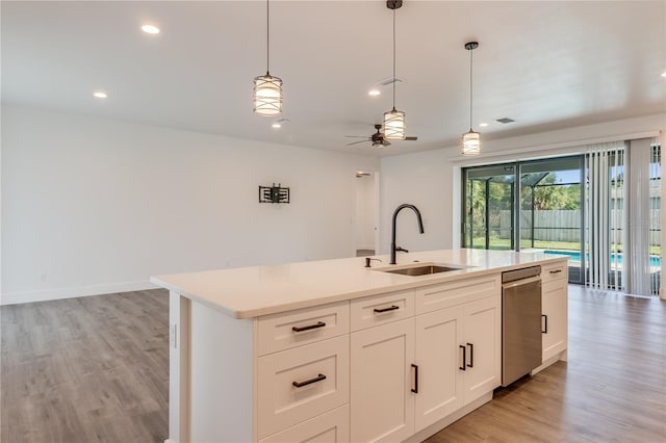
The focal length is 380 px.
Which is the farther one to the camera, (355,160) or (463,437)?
(355,160)

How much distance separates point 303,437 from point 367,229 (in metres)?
11.2

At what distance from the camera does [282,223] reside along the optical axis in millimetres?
7875

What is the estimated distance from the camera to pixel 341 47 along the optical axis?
3295 millimetres

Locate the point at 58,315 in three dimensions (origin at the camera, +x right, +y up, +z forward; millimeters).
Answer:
(-3342, -1148, 4586)

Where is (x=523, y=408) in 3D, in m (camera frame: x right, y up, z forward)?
(1.19, -1.17, 2.35)

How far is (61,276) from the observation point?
553 cm

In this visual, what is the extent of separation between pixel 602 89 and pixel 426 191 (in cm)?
443

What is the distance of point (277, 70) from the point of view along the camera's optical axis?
3.83m

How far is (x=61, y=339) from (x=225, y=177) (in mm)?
3954

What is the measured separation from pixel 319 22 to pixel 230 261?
5185mm

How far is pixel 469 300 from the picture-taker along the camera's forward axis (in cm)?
223

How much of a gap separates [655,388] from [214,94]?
500 centimetres

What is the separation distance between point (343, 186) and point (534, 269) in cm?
632

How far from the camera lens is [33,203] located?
5.32 meters

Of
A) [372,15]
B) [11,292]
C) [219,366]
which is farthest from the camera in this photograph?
[11,292]

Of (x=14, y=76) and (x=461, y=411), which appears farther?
(x=14, y=76)

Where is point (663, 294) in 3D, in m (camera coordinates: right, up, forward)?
(4.85, -1.08, 5.52)

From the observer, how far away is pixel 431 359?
1990 millimetres

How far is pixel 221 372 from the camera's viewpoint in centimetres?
153

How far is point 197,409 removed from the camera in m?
1.74

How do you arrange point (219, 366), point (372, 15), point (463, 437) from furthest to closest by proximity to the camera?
point (372, 15)
point (463, 437)
point (219, 366)
